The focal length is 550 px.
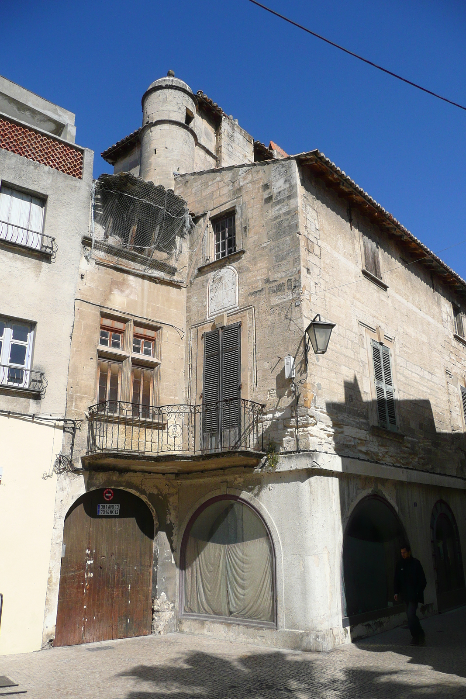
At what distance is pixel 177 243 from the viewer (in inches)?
519

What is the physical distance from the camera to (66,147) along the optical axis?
1166cm

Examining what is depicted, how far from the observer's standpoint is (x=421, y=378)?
14.2 m

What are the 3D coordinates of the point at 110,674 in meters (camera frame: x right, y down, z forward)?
(-1.66, 4.40, 7.44)

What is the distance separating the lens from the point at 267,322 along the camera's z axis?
10.9 m

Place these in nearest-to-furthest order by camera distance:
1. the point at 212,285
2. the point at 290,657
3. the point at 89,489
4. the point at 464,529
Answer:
1. the point at 290,657
2. the point at 89,489
3. the point at 212,285
4. the point at 464,529

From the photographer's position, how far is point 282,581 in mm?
9320

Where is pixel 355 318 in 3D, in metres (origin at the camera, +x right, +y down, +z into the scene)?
(2.67, -0.67, 11.98)

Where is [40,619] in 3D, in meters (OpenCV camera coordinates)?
(-3.13, 4.38, 8.94)

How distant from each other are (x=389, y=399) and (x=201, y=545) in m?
5.23

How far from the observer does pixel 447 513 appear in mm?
13953

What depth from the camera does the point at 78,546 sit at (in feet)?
32.1

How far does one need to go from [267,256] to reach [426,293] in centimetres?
657

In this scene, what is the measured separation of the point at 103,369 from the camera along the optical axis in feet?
36.0

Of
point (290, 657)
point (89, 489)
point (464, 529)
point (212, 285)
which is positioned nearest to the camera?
point (290, 657)

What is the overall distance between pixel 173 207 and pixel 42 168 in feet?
10.0

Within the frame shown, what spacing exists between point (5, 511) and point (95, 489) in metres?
1.68

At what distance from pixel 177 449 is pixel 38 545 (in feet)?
10.5

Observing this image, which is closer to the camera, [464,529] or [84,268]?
[84,268]

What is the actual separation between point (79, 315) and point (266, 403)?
4017 mm

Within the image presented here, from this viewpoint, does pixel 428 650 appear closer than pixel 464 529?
Yes

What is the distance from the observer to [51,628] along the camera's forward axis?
29.7 feet

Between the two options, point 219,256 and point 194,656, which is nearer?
point 194,656
